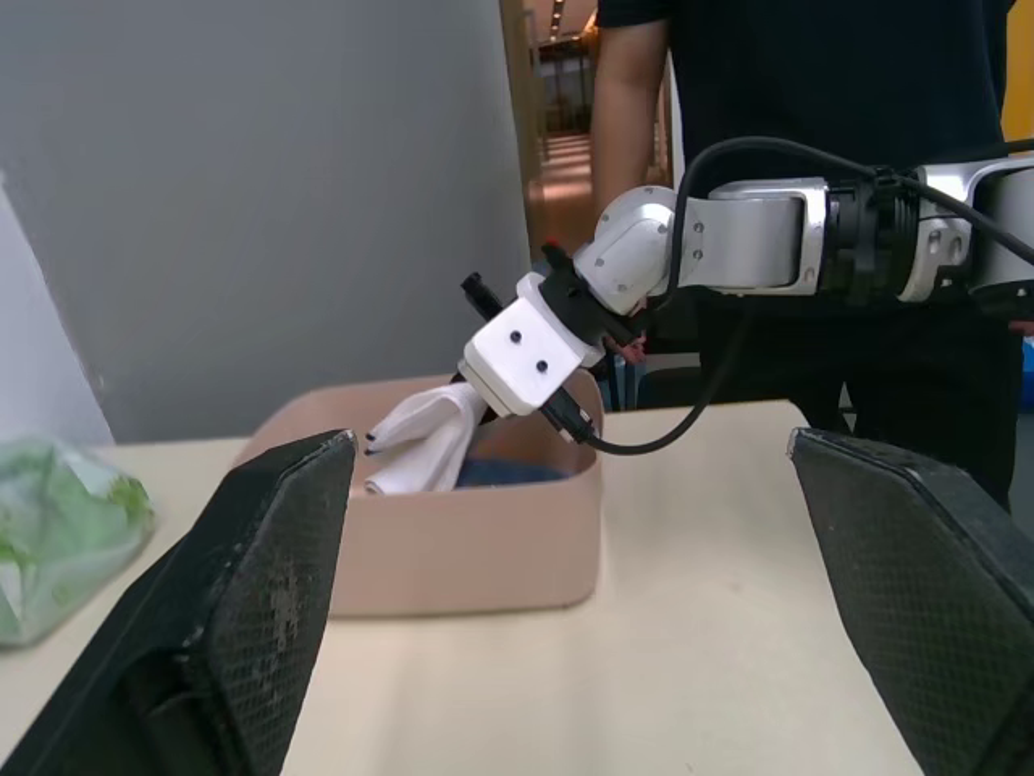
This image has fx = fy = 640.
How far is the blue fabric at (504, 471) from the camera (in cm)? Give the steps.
Real size ≈ 6.3 cm
Opposite edges: (460, 475), (548, 468)
Size in pixels = √((548 − 460)² + (475 − 468)²) = 88 px
Distance from the camera = focal length × real size / size in pixels = 640 × 6.3 / 88 = 45.8 cm
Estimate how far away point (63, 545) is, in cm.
46.3
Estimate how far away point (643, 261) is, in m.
0.332
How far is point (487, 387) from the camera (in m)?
0.340
